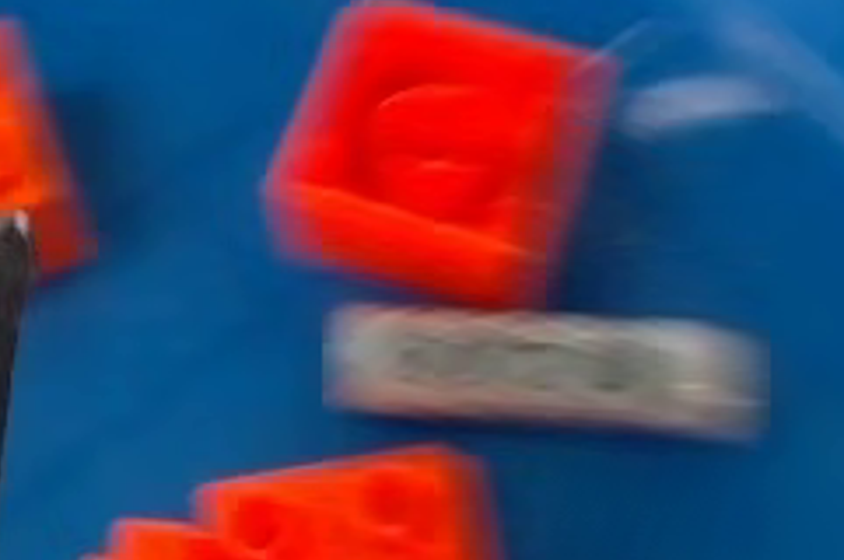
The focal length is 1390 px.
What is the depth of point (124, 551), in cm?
14.9
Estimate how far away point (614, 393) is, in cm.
16.3
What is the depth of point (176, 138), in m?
0.195
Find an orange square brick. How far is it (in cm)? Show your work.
Pixel: (432, 145)
Opposite edges: (298, 111), (580, 195)
Apparent size = √((580 − 298)² + (195 − 111)²) = 294 px
True size ≈ 3.9 cm
Distance = focal length × true size ÷ apparent size = 1390 × 3.9 ÷ 294 = 18.4 cm
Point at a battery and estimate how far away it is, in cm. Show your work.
Pixel: (544, 365)
Opposite edges: (542, 421), (550, 316)
Apparent size = √((550 − 542)² + (421 − 316)²) = 105 px
True size ≈ 1.3 cm
Distance = focal length × true size ÷ apparent size = 1390 × 1.3 ÷ 105 = 17.2 cm
